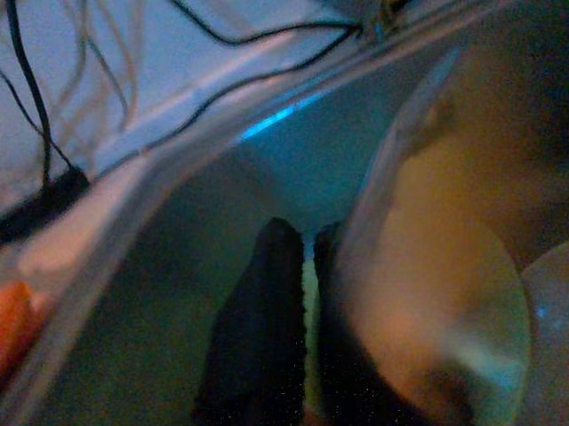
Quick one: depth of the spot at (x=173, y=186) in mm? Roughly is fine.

~291 mm

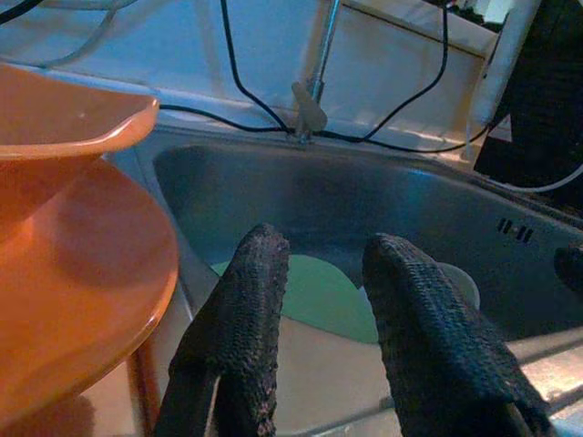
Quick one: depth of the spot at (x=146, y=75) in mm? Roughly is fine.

~468 mm

